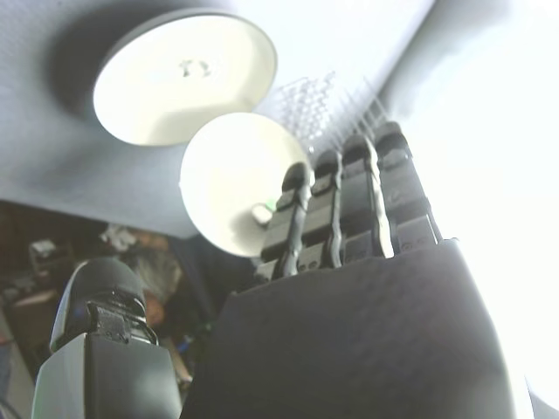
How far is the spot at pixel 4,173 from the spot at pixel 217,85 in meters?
0.24m
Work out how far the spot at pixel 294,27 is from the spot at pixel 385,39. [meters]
0.19m
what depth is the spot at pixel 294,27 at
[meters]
0.32m
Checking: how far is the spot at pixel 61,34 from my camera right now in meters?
0.20m
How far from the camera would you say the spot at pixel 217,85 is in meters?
0.34m
